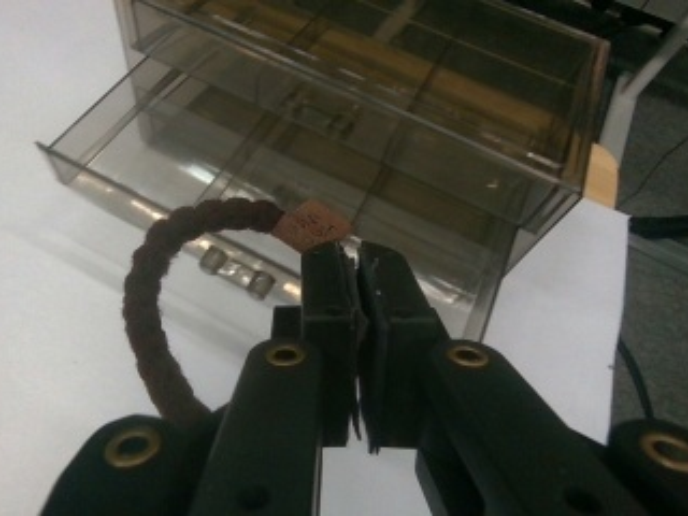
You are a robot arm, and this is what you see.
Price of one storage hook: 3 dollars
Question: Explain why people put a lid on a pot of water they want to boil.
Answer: A lid traps heat, so the water boils sooner.

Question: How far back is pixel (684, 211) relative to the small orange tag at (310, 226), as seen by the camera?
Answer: approx. 126.2 centimetres

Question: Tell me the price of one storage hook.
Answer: One storage hook costs 3 dollars.

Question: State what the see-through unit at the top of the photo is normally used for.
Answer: Storing and organizing small items

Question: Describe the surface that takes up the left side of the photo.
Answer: A plain white surface

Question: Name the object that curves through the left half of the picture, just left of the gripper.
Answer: It is a thick, dark brown piece of rope.

